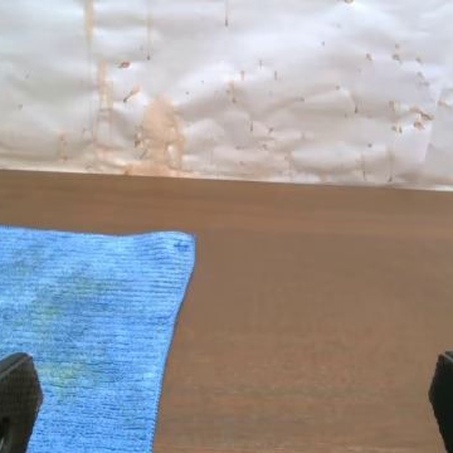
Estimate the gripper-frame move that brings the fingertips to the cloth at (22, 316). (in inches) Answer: The hand-frame displacement from the fingertips to the cloth at (22, 316) is 7.5 inches left, 6.0 inches down and 7.8 inches forward.
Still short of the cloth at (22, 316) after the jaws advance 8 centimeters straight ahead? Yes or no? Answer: Yes
